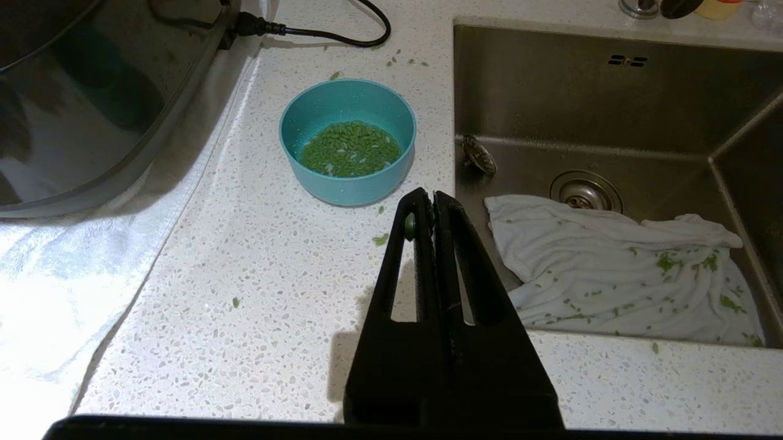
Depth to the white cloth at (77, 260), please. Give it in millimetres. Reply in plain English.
Measured from the camera, the white cloth at (77, 260) is 285 mm away.

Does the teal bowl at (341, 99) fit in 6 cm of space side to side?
nope

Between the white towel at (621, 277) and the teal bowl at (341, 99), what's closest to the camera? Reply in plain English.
The nearer to the camera, of the white towel at (621, 277) and the teal bowl at (341, 99), is the teal bowl.

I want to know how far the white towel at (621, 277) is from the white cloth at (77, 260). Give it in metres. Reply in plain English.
The white towel at (621, 277) and the white cloth at (77, 260) sit about 0.559 m from each other.

